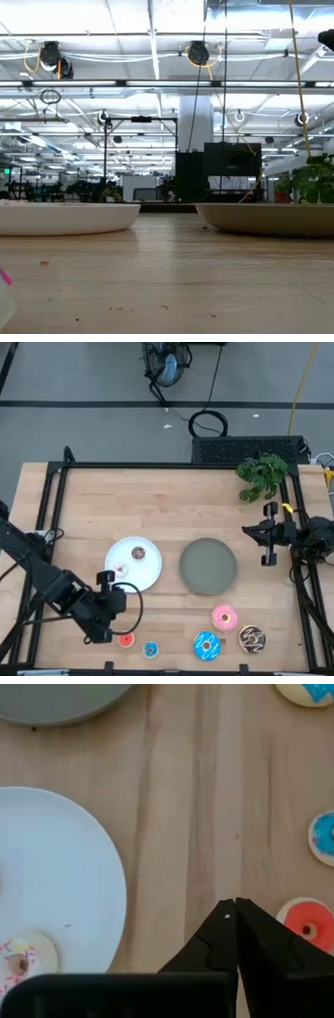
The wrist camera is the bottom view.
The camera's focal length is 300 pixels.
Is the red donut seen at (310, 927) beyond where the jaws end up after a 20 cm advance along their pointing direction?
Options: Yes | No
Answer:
No
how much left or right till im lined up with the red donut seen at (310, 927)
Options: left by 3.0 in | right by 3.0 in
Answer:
right by 3.0 in
